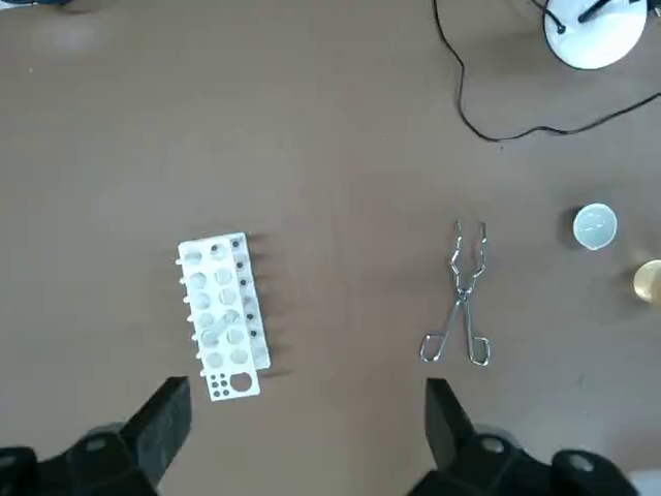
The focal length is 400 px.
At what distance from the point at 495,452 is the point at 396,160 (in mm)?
548

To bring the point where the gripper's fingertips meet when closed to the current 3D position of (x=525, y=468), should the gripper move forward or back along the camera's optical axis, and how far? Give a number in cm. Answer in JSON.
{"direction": "back", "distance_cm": 6.3}

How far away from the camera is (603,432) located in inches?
26.05

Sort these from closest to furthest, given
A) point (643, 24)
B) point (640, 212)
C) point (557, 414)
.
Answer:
1. point (643, 24)
2. point (640, 212)
3. point (557, 414)

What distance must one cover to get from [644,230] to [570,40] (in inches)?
12.18

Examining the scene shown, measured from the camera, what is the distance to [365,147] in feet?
1.974

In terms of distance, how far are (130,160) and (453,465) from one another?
64.3 cm

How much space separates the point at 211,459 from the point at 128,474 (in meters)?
0.685

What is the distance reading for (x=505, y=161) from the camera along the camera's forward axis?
0.603m

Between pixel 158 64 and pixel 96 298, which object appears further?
pixel 96 298

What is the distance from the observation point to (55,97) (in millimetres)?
593

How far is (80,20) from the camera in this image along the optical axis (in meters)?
0.579

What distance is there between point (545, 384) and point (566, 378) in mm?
35

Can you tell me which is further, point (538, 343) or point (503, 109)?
point (538, 343)

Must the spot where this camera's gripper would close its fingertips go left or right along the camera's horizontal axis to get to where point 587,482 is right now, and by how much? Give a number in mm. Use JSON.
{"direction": "right", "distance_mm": 61}

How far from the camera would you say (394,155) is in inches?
23.73

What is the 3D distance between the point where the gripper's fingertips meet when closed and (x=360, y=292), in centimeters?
47.9

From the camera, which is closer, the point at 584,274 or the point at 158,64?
the point at 158,64

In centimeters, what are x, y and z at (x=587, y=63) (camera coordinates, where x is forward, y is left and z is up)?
(57.8, -37.1, 27.7)

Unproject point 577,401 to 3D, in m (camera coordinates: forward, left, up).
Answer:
(0.655, -0.405, -0.244)

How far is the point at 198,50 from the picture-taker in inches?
22.97

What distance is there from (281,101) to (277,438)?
1.770 feet

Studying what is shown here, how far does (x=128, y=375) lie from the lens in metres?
0.652

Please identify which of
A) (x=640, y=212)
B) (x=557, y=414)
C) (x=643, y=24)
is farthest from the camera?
(x=557, y=414)

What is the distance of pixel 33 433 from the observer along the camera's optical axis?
2.185 feet

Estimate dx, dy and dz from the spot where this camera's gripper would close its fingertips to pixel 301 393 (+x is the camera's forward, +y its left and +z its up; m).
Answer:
(0.499, 0.043, -0.178)

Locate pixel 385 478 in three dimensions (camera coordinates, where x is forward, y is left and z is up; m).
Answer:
(0.675, -0.091, -0.382)
